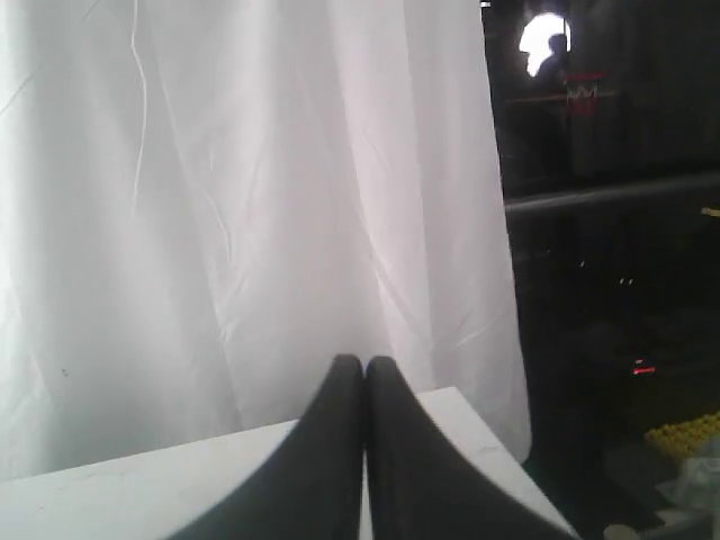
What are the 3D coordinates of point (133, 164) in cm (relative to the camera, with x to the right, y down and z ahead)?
(-28.1, -10.2, 69.7)

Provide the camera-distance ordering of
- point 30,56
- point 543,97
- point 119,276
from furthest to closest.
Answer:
point 543,97 > point 119,276 > point 30,56

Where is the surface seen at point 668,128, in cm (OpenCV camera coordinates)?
(67.0, -25.3, 120.8)

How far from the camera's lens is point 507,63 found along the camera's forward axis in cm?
113.0

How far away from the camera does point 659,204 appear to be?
3.972 feet

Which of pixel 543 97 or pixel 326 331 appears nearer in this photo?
pixel 326 331

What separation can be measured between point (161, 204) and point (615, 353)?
117.0cm

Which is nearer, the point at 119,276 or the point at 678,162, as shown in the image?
the point at 119,276

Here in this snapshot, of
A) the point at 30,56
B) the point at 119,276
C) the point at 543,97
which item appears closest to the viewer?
the point at 30,56

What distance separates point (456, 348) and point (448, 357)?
0.018 m

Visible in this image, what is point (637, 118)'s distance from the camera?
47.24 inches

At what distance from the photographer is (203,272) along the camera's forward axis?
0.771m

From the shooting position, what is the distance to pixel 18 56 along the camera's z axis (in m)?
0.623

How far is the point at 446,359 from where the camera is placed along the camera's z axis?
2.724ft

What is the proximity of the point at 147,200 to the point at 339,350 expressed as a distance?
337 mm

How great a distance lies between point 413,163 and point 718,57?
86.2cm

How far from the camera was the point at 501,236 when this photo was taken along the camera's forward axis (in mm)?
791

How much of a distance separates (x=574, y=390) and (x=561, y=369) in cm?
6.3

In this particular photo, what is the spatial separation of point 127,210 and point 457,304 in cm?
46.7

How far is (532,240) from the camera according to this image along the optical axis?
1268 mm

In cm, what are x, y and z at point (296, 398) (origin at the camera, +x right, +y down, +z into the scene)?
(-9.4, 23.1, 83.9)

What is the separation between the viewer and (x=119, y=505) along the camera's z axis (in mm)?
645
